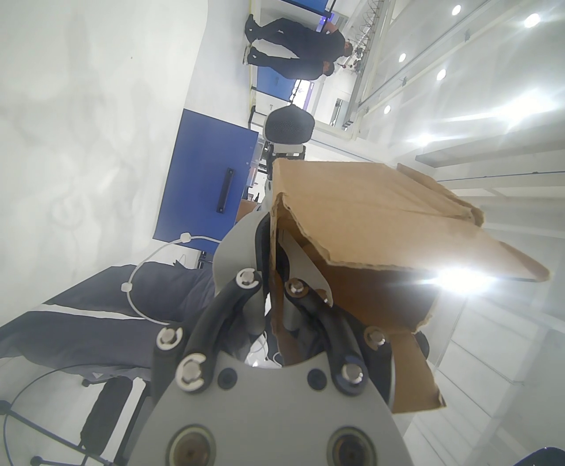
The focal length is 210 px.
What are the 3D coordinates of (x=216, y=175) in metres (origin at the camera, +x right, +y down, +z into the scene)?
(-0.176, -0.176, 0.643)

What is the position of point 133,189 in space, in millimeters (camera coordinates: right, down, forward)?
(-269, -84, 393)

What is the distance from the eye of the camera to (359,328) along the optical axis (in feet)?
0.252

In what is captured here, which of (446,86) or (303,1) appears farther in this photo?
(446,86)

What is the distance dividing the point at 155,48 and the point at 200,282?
2.645 feet

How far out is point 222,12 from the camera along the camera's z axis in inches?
85.46

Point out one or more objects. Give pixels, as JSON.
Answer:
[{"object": "carton", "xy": [374, 230]}]

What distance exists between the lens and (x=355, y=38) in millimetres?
5217

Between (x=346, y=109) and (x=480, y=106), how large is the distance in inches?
138.61

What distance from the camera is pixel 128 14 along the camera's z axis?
24.4cm

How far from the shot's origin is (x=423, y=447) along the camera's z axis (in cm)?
415.6

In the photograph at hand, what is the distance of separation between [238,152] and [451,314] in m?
5.842

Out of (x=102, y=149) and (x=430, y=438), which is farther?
(x=430, y=438)

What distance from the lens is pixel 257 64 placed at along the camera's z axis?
371.6 centimetres

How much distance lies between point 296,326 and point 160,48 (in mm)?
482

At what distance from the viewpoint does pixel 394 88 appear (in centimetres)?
506.3

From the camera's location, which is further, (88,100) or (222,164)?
(222,164)

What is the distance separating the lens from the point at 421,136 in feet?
16.545
